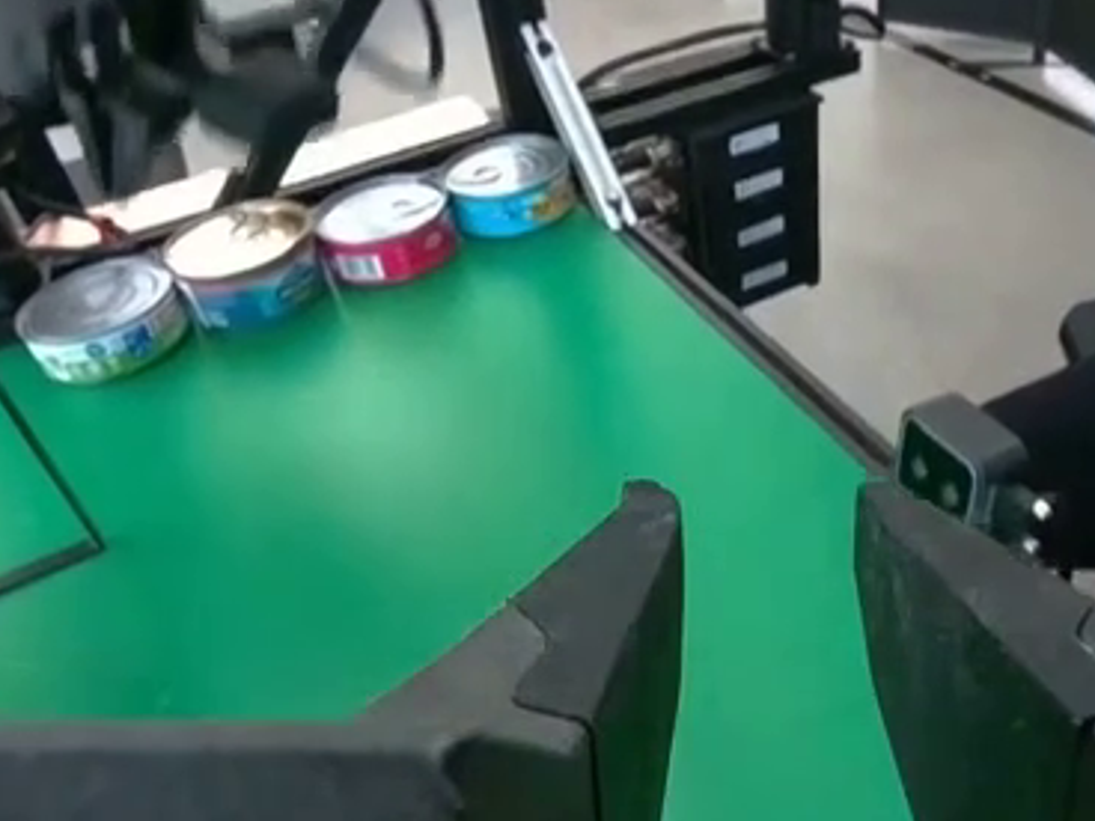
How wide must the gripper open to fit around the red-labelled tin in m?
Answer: Around 0.079 m
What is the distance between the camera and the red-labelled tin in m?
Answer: Around 0.582 m
